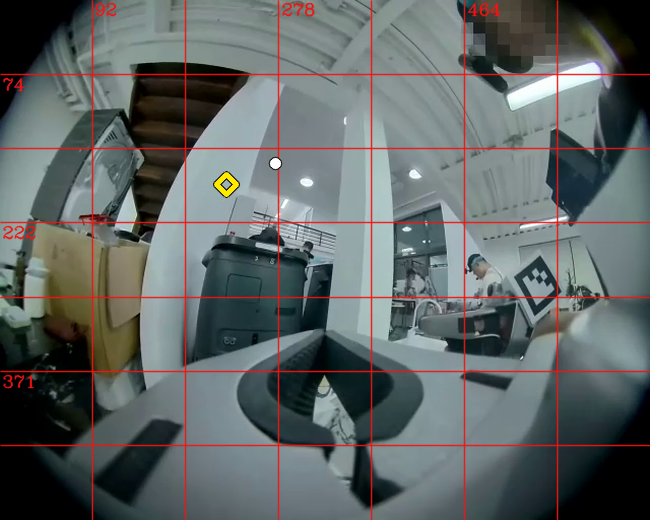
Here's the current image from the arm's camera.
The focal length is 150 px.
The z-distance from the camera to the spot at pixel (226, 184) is 1081 mm.
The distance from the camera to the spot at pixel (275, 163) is 4640 mm.
